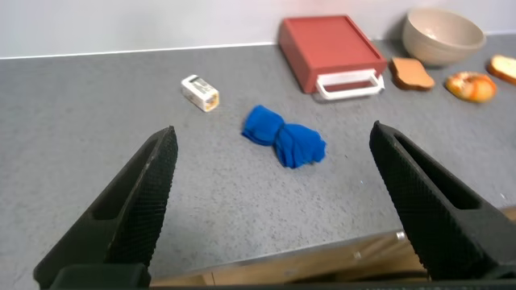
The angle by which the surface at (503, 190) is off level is 0 degrees.
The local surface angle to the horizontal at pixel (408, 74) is 0 degrees.
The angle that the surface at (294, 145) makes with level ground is 45 degrees.
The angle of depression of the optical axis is 54 degrees.
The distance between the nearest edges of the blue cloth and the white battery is 0.09 m.
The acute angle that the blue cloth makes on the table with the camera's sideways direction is 37 degrees.
